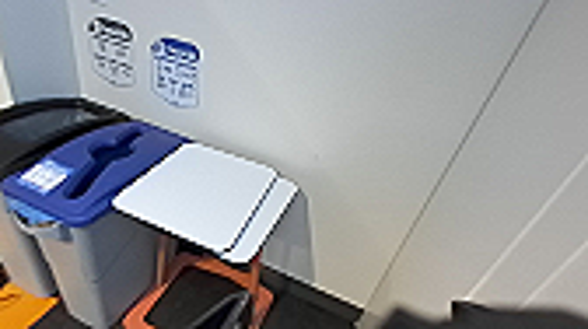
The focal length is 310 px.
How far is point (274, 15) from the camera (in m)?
0.944
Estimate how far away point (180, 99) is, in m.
1.188
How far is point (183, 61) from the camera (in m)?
1.108
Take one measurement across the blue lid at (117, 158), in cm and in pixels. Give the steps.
True span ≈ 49.2 cm
Opposite edges: (36, 208), (165, 130)
Span in the image = √((165 - 36)² + (208 - 130)²) = 151 px
